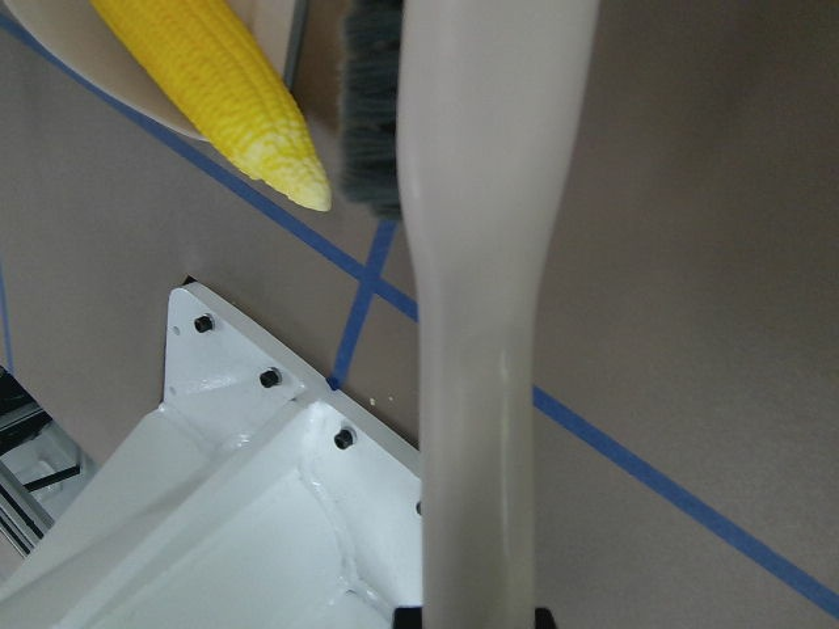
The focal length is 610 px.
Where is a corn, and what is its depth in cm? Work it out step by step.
Pixel: (197, 49)
Opposite edges: (191, 120), (264, 58)
Size in the image = √((264 - 191)² + (120 - 58)²) = 96 px
Real size ≈ 4.1 cm
Distance from the camera = focal length · real size / size in the image = 610 · 4.1 / 96 = 26.1 cm
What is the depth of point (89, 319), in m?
0.509
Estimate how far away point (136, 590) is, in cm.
29.7
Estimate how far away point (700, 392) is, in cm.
23.4
